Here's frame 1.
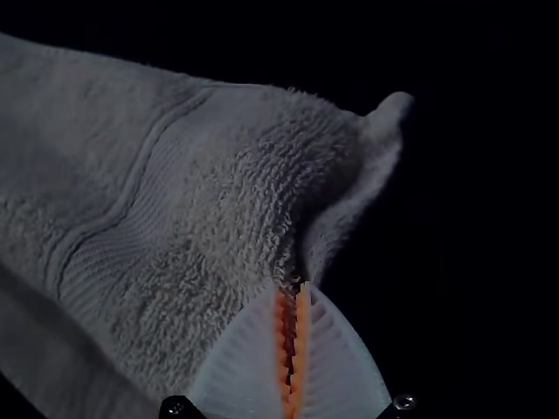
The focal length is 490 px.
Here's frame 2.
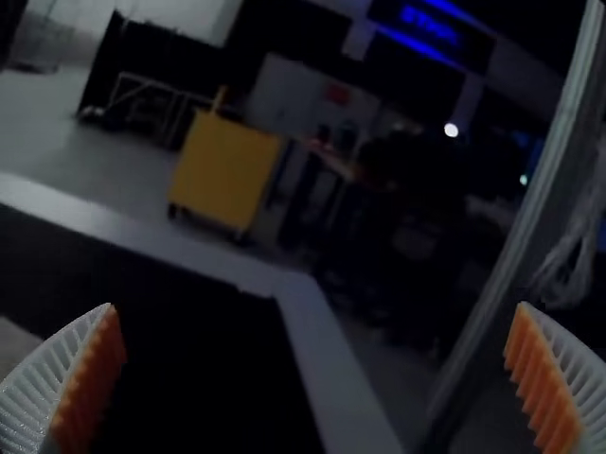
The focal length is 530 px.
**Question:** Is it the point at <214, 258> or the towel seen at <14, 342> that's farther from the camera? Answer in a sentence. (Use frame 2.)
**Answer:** The point at <214, 258>, it's more distant.

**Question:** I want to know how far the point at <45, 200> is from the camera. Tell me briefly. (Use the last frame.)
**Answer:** 0.949 metres or so.

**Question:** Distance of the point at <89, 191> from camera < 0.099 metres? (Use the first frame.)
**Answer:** no

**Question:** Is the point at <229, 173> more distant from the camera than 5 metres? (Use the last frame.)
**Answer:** no

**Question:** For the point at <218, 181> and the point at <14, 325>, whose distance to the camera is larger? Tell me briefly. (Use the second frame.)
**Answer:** Farther: the point at <218, 181>

